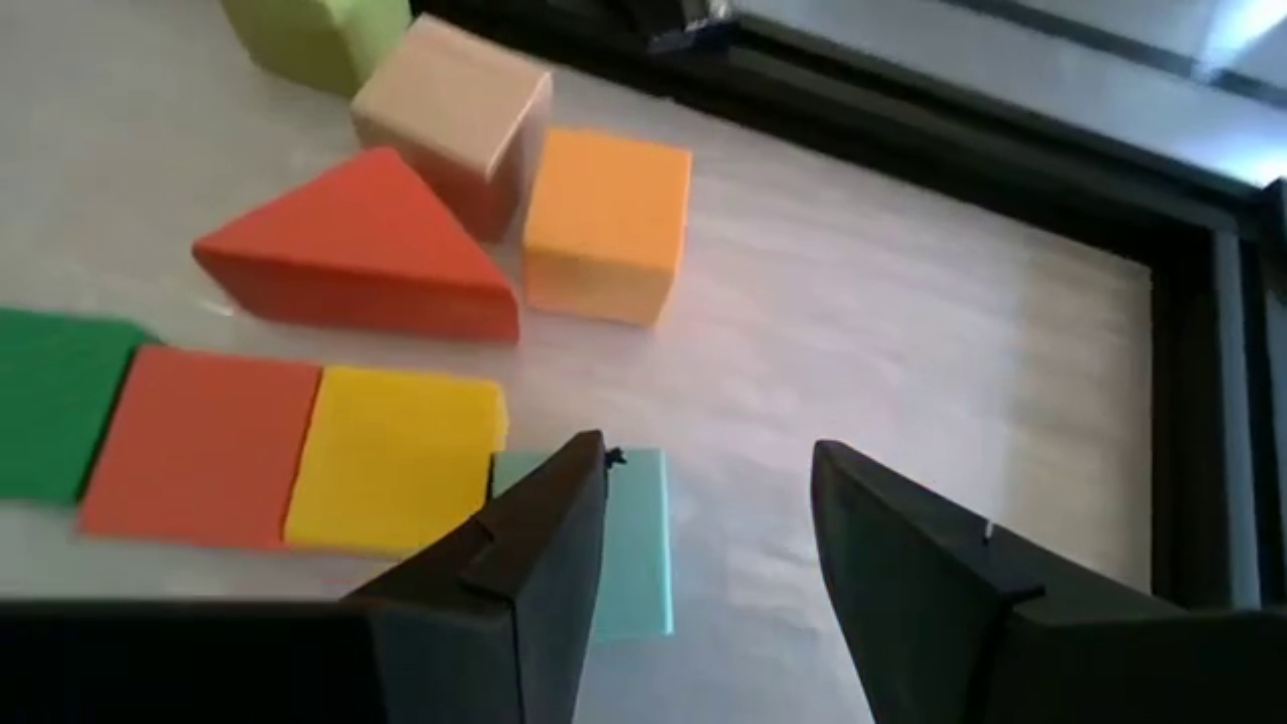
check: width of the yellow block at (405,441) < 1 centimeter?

no

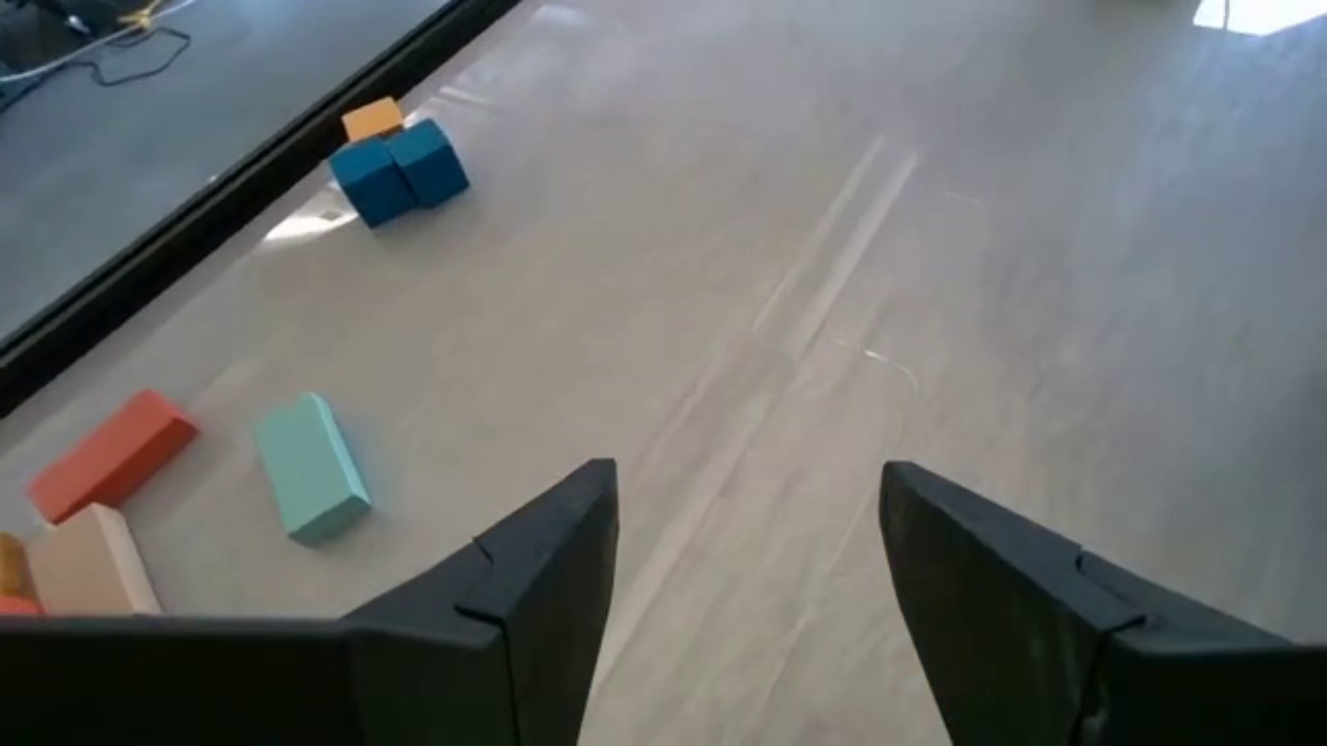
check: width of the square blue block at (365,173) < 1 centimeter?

no

